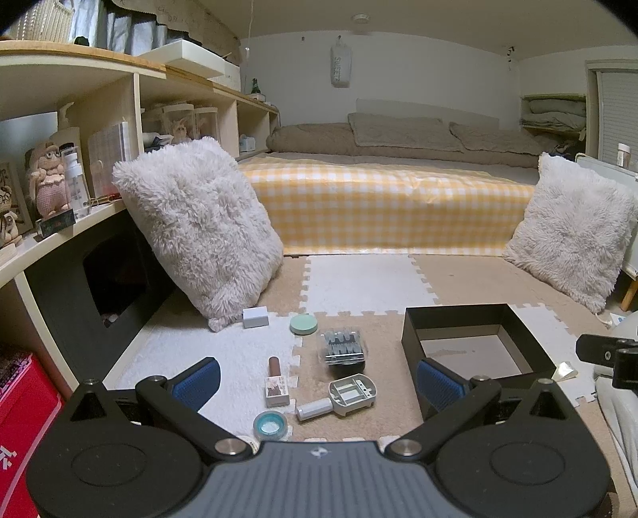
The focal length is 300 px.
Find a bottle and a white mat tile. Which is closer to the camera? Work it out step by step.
Bottle: at (83, 198), depth ≈ 40.8 cm
White mat tile: at (379, 283), depth ≈ 68.0 cm
Compare the depths: 40.8 < 68.0
Closer to the camera: bottle
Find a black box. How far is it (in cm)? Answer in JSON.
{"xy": [493, 322], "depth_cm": 46.5}
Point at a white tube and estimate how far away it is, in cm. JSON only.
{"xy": [319, 407], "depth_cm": 36.0}
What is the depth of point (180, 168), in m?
0.46
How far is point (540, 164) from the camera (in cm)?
66.3
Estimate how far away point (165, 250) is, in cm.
45.5
